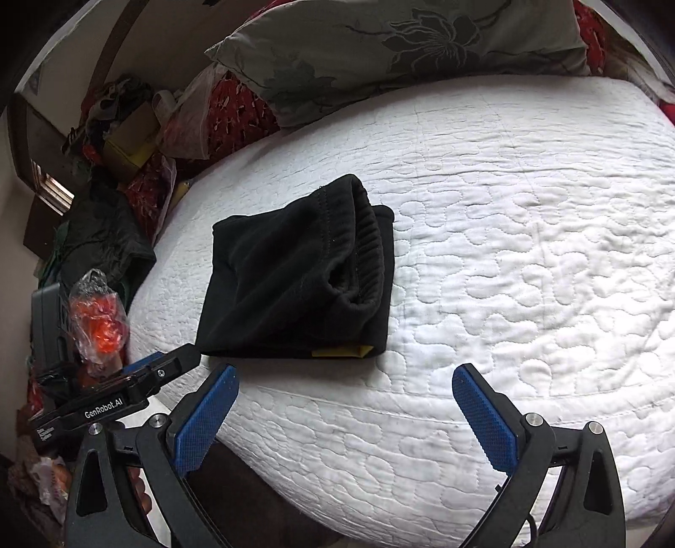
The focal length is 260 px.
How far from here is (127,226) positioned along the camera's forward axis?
1.727 ft

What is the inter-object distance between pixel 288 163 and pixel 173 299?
280mm

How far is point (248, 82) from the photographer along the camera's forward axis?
0.356m

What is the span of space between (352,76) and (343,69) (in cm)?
2.2

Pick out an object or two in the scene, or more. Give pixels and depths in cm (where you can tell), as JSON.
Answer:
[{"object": "pants", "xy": [296, 273]}, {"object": "bed", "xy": [527, 232], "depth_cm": 14.8}]

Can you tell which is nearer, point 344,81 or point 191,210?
point 344,81

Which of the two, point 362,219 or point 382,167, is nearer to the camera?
point 362,219

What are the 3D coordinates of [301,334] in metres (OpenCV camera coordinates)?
(-0.027, 0.028, 0.160)

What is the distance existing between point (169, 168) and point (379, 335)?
0.765 m

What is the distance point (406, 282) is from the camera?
0.595ft

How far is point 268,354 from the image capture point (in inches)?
8.11

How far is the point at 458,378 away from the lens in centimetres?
9.9

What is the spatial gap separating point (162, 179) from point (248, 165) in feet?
1.838

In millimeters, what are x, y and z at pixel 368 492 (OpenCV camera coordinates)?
(16, 141, 140)

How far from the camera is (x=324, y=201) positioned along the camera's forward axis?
168 millimetres

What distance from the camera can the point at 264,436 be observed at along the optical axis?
196 mm

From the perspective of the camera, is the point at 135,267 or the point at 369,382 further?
the point at 135,267

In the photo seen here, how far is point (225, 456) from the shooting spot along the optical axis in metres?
0.234
